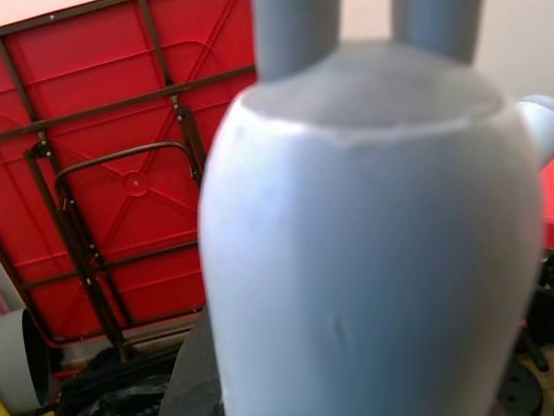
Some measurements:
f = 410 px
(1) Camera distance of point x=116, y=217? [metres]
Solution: 0.981m
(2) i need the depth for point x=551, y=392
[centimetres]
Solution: 90.5cm
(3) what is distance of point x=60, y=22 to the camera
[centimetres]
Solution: 82.4cm
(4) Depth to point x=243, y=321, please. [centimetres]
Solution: 6.4cm
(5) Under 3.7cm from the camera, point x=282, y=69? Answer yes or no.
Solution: no
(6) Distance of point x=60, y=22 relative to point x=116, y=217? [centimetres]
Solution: 44.7cm
